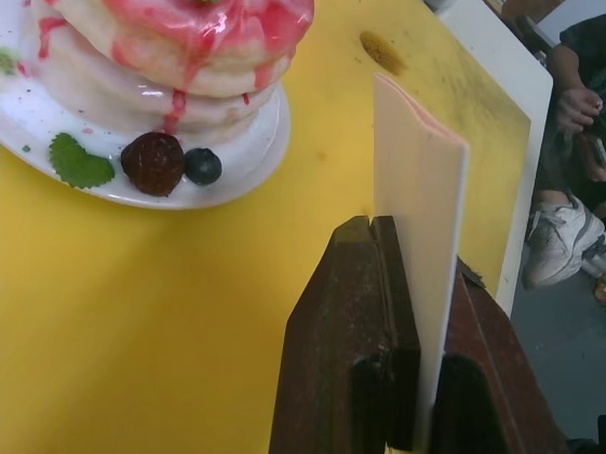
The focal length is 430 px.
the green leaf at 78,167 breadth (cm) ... 1
